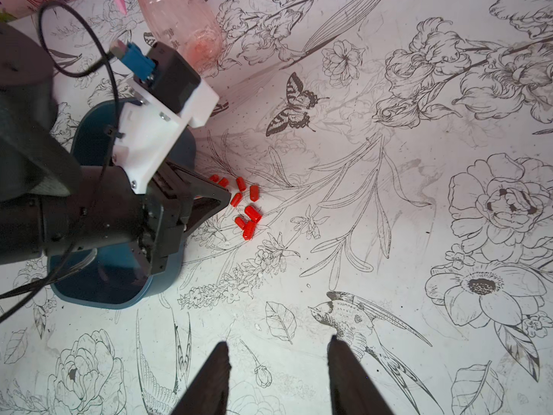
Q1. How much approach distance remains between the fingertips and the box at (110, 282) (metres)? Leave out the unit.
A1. 0.214

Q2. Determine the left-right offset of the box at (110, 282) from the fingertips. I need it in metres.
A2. left by 0.238

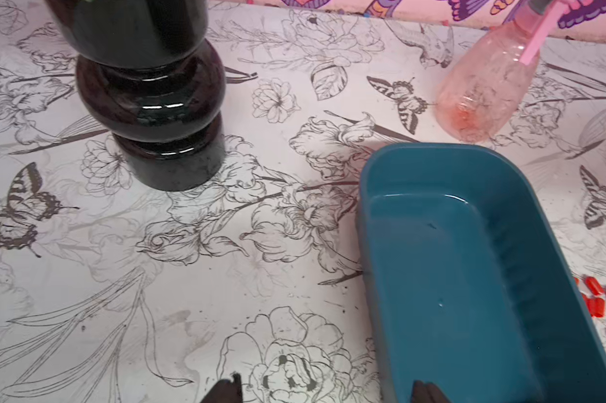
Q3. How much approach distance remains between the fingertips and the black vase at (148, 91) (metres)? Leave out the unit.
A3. 0.168

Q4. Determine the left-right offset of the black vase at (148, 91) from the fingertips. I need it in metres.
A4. left by 0.118

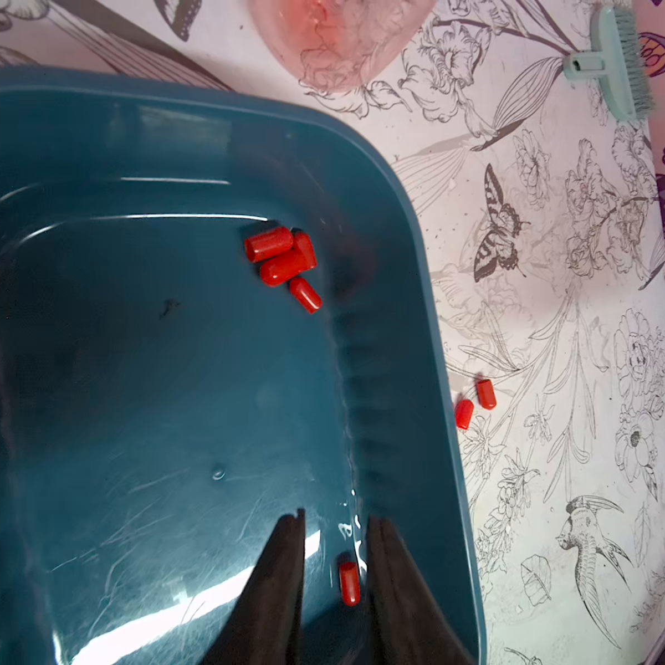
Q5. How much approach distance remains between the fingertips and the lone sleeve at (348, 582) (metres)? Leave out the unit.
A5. 0.052

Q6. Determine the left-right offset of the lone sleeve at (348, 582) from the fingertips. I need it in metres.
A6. right by 0.006

